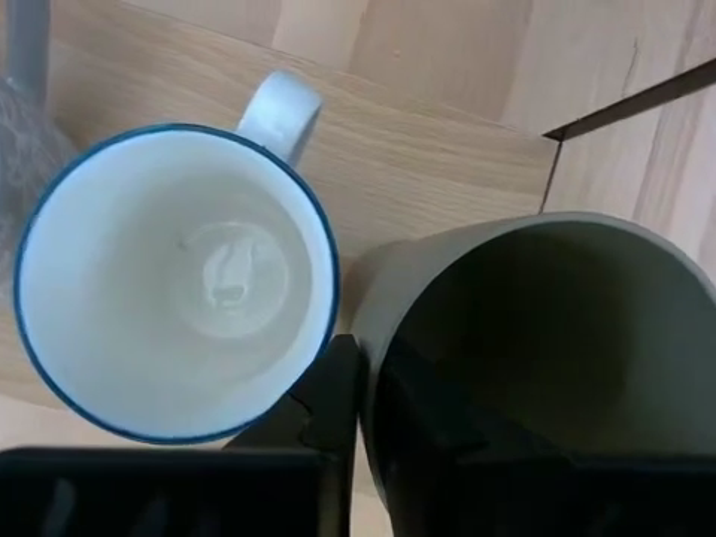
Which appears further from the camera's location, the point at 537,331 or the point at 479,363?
the point at 479,363

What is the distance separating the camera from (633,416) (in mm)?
127

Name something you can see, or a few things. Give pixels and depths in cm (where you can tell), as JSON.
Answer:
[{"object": "pale whitish-inside mug", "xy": [178, 284]}, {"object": "dark olive cup", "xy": [552, 358], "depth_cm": 15.8}]

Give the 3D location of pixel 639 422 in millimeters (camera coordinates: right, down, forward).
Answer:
(70, 39, 125)

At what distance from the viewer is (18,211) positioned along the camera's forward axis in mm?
143

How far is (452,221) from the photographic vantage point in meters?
0.25

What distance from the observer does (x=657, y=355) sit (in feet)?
0.40

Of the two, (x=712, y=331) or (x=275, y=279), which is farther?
(x=275, y=279)

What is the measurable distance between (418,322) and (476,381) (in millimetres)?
30

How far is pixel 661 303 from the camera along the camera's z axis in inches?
4.57

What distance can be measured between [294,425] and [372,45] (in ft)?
0.87

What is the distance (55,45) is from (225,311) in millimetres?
151

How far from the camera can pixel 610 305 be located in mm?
132

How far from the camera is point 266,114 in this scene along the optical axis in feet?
0.43

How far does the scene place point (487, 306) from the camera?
0.19m

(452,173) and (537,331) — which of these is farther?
(452,173)

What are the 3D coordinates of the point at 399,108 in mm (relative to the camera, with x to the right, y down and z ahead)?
(20, -80, 244)

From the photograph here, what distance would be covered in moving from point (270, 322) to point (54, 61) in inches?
6.36
